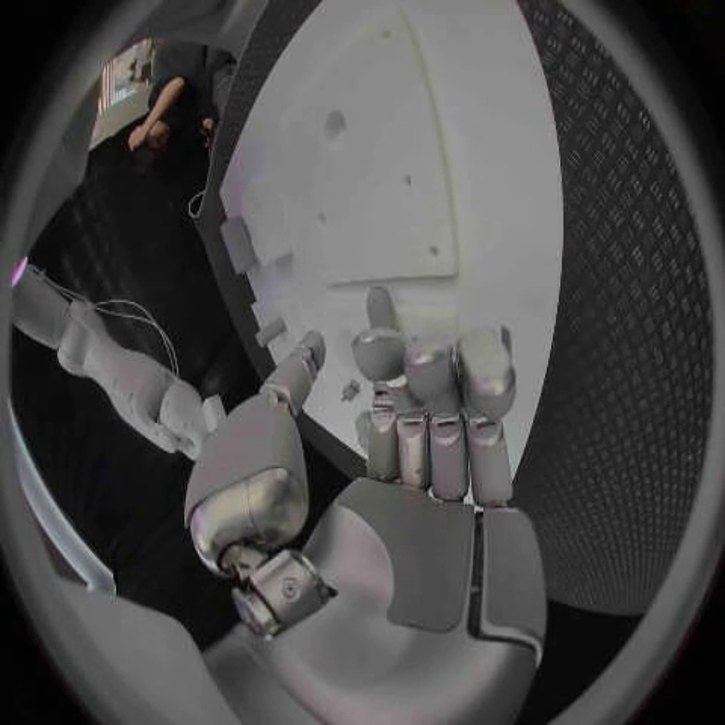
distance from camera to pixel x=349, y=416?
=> About 27.3 cm
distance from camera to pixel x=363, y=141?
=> About 8.5 cm
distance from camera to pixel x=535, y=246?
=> About 6.5 cm
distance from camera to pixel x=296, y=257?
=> About 18.0 cm
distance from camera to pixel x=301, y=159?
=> About 11.9 cm
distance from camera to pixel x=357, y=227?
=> About 11.4 cm
